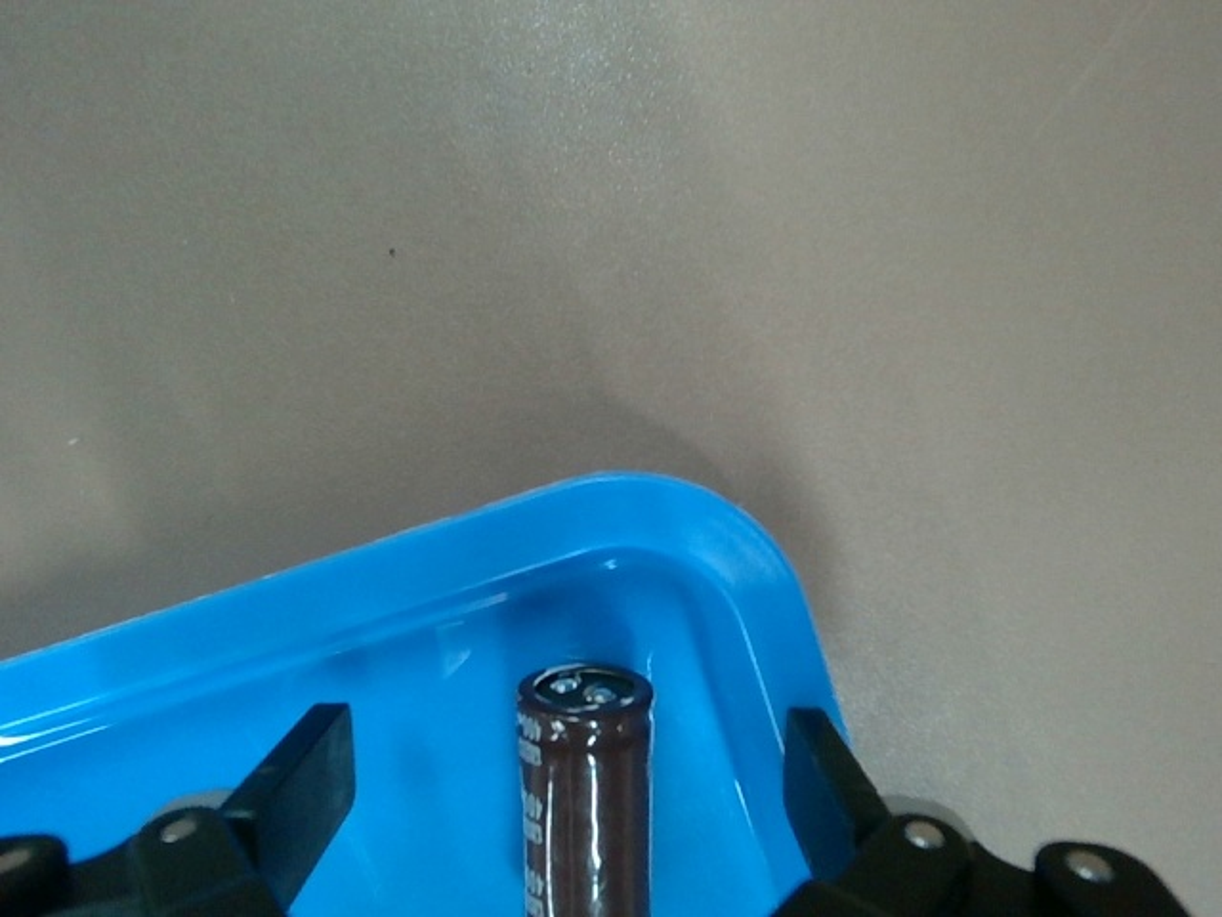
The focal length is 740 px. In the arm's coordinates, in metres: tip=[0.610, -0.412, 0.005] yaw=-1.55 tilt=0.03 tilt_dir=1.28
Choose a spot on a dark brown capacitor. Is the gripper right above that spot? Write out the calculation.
Dark brown capacitor: pixel (583, 715)
Spot straight below the gripper: (570, 746)
Error right in the image ≈ 0.004 m
Error up in the image ≈ 0.014 m
Image right, in the arm's axes = (cos(yaw), sin(yaw)) = (cos(-1.55), sin(-1.55)) = (0.021, -1.000)
Image up, in the arm's axes = (-sin(yaw), cos(yaw)) = (1.000, 0.021)
Move = error right × image right + error up × image up = 0.004 × (0.021, -1.000) + 0.014 × (1.000, 0.021) = (0.014, -0.004) m
New position = tip + move = (0.610, -0.412) + (0.014, -0.004) = (0.624, -0.416) m
Length of the move = √(0.014² + (-0.004)²) = 0.015 m
Lined up (within 0.02 m)? 0.015 < 0.02, so yes
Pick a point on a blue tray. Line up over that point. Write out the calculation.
Blue tray: pixel (193, 730)
Spot straight below the gripper: (570, 746)
Error right in the image ≈ -0.092 m
Error up in the image ≈ -0.001 m
Image right, in the arm's axes = (cos(yaw), sin(yaw)) = (cos(-1.55), sin(-1.55)) = (0.021, -1.000)
Image up, in the arm's axes = (-sin(yaw), cos(yaw)) = (1.000, 0.021)
Move = error right × image right + error up × image up = -0.092 × (0.021, -1.000) + (-0.001) × (1.000, 0.021) = (-0.003, 0.092) m
New position = tip + move = (0.610, -0.412) + (-0.003, 0.092) = (0.607, -0.320) m
Length of the move = √((-0.003)² + 0.092²) = 0.092 m
Lined up to begin with (within 0.02 m)? 0.092 ≥ 0.02, so no
